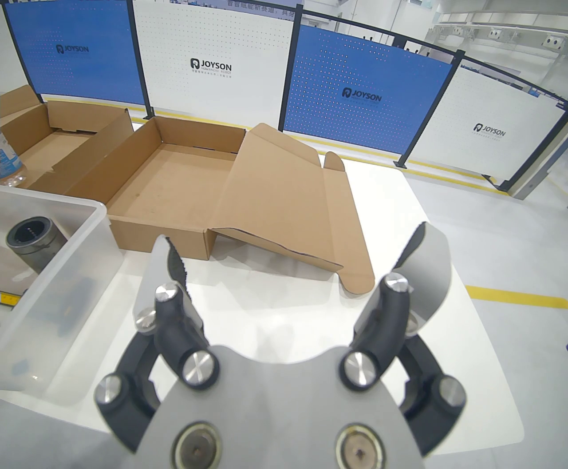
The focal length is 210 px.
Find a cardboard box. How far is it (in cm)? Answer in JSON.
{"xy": [178, 180], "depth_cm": 42.7}
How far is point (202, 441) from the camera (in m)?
0.05
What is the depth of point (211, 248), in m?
0.32
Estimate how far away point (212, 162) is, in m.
0.49
